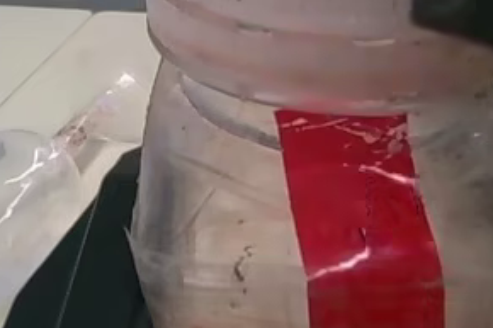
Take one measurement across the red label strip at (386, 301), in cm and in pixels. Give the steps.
Real size: about 1.1 cm
Endpoints: (310, 310), (442, 295)
Size in the image = sqrt((442 - 310)^2 + (310 - 295)^2) = 133 px
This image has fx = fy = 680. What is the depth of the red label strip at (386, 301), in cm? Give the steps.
Distance = focal length * real size / size in the image = 680 * 1.1 / 133 = 5.6 cm
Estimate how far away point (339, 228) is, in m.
0.056
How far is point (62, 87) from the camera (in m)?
0.504
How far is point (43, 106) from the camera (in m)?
0.478
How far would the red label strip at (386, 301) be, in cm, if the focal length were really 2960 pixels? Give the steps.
Distance = focal length * real size / size in the image = 2960 * 1.1 / 133 = 24.5 cm
